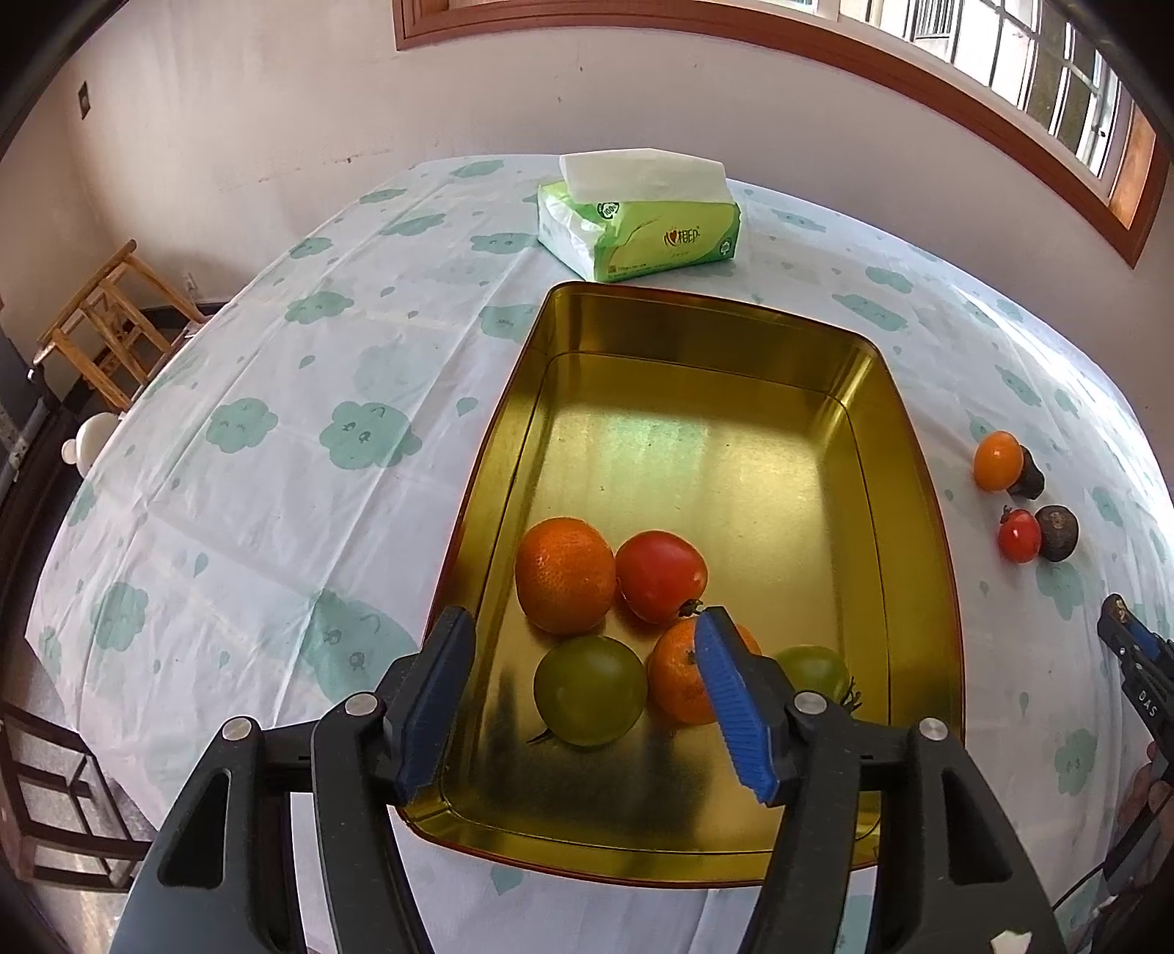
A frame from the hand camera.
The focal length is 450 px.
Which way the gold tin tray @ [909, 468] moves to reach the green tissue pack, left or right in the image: left.
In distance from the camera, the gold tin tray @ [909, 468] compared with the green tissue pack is closer.
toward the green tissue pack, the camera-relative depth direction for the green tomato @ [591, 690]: farther
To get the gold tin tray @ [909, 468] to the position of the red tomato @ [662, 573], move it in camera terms 11.5 cm left, 3.9 cm down and 0.9 cm back.
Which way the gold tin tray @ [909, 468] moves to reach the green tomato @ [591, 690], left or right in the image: left.
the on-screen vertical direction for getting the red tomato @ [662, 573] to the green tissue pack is up
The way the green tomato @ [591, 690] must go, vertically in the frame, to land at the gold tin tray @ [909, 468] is up.
